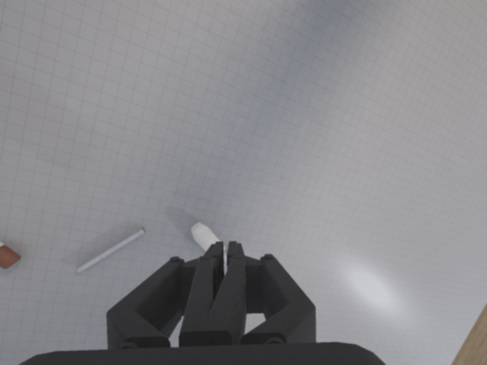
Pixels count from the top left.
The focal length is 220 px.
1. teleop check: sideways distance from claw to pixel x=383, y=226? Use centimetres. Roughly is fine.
Right 16 cm
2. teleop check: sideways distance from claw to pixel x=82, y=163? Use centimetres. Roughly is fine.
Left 9 cm
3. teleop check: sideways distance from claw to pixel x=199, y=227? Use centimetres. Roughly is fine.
Left 2 cm
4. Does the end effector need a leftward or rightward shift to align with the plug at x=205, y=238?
Left
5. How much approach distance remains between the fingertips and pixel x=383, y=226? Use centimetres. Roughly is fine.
Roughly 8 cm
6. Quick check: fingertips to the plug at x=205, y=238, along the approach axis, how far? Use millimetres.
Roughly 25 mm
